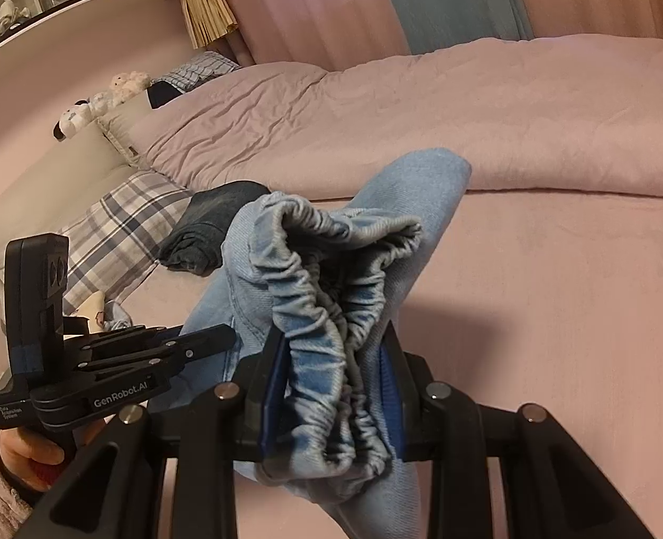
the surface at (254, 506) vs the plaid pillow at (120, 230) closest: the surface at (254, 506)
farther object (the surface at (73, 268) | the gathered elastic waistband at (332, 283)): the surface at (73, 268)
depth of the surface at (399, 103): 0.658m
viewer distance to the surface at (187, 161): 0.833m
the surface at (570, 76) range from camera: 0.424m
the surface at (601, 153) distance to camera: 0.279m
the surface at (566, 156) depth (from camera): 0.313m
the plaid pillow at (120, 230) to the gathered elastic waistband at (332, 283) straight line: 0.769m
